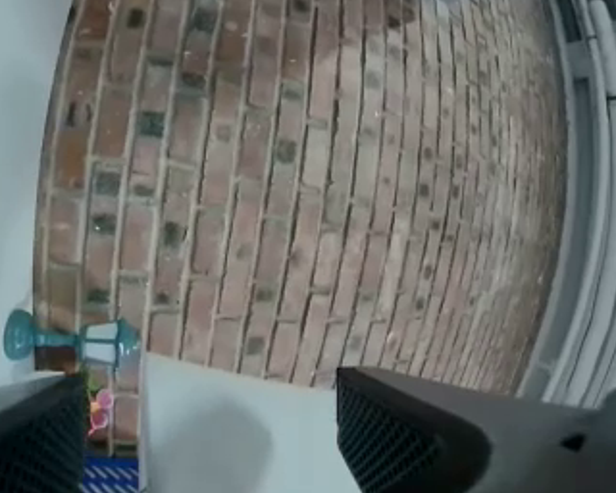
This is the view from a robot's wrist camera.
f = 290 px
true distance the surface at (420, 353) to the surface at (368, 228) = 400mm
farther from lens, the surface at (410, 293) or the surface at (324, 293) = The surface at (410, 293)
Euclidean distance the surface at (278, 305) to the surface at (166, 176) = 305mm
closer to camera (the surface at (166, 176) vs the surface at (368, 228)) = The surface at (166, 176)
3D distance between the surface at (241, 237) and the surface at (324, 293) = 206mm
